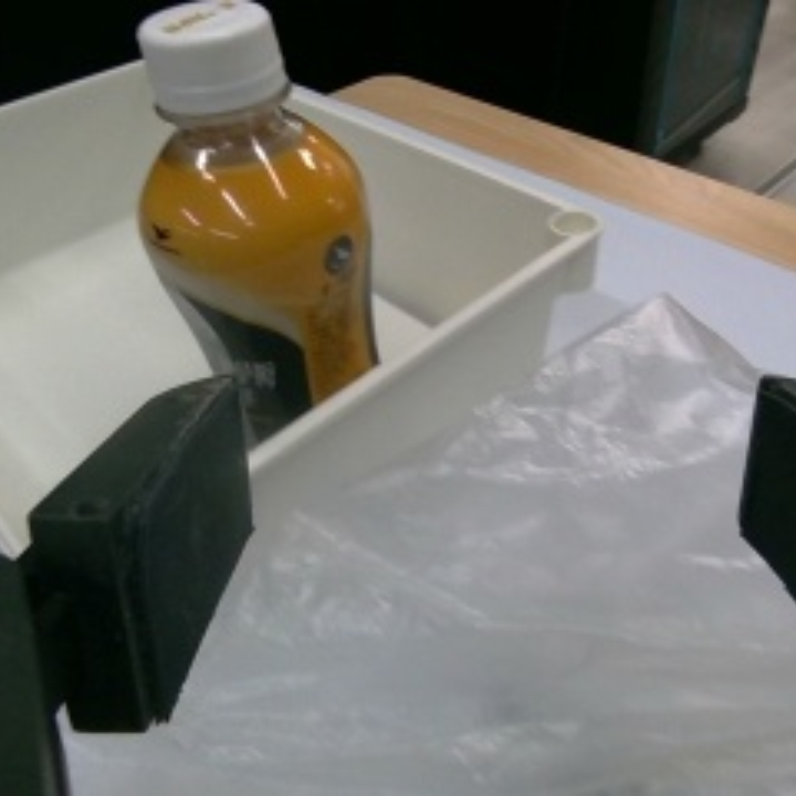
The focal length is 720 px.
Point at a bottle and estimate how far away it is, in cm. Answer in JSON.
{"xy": [253, 210], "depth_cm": 17.2}
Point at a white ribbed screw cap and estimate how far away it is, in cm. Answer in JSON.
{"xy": [210, 51], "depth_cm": 15.4}
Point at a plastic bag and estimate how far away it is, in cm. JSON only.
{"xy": [512, 625], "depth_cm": 22.9}
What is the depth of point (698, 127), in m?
1.76
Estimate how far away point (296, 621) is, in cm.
23.4
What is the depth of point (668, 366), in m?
0.31
